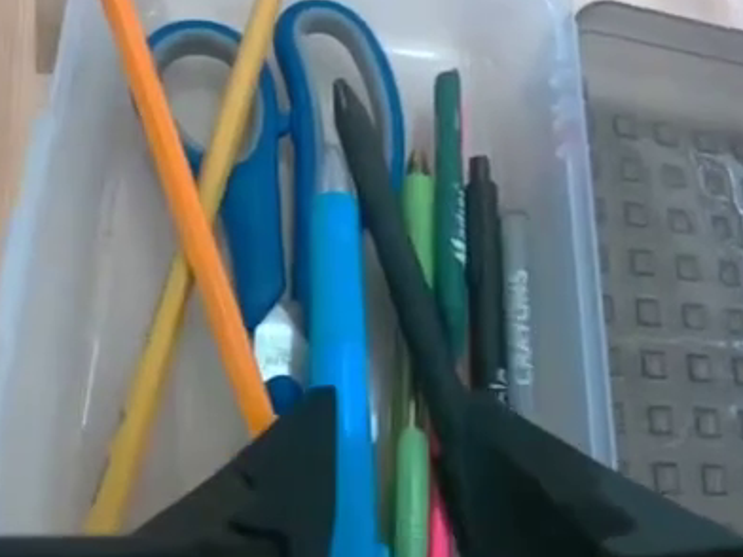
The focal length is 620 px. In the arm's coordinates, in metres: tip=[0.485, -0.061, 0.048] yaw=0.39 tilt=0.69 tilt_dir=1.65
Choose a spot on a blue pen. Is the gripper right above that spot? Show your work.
Blue pen: at (336, 321)
Where the gripper would land: (351, 427)
Gap right in the picture: about -0.004 m
Gap up in the picture: about 0.024 m
Picture right, in the arm's axes = (cos(yaw), sin(yaw)) = (cos(0.39), sin(0.39)) = (0.925, 0.380)
Picture up, in the arm's axes = (-sin(yaw), cos(yaw)) = (-0.380, 0.925)
Move = gap right * picture right + gap up * picture up = -0.004 * (0.925, 0.380) + 0.024 * (-0.380, 0.925) = (-0.013, 0.021) m
Goal = tip + move = (0.485, -0.061) + (-0.013, 0.021) = (0.472, -0.040) m
Distance to move = sqrt((-0.013)^2 + 0.021^2) = 0.025 m
Lined up (within 0.02 m)? 0.025 >= 0.02, so no
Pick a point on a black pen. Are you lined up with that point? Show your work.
Black pen: at (391, 245)
Where the gripper would land: (351, 427)
Gap right in the picture: about 0.010 m
Gap up in the picture: about 0.046 m
Picture right, in the arm's axes = (cos(yaw), sin(yaw)) = (cos(0.39), sin(0.39)) = (0.925, 0.380)
Picture up, in the arm's axes = (-sin(yaw), cos(yaw)) = (-0.380, 0.925)
Move = gap right * picture right + gap up * picture up = 0.010 * (0.925, 0.380) + 0.046 * (-0.380, 0.925) = (-0.008, 0.046) m
Goal = tip + move = (0.485, -0.061) + (-0.008, 0.046) = (0.477, -0.015) m
Distance to move = sqrt((-0.008)^2 + 0.046^2) = 0.047 m
Lined up (within 0.02 m)? 0.047 >= 0.02, so no
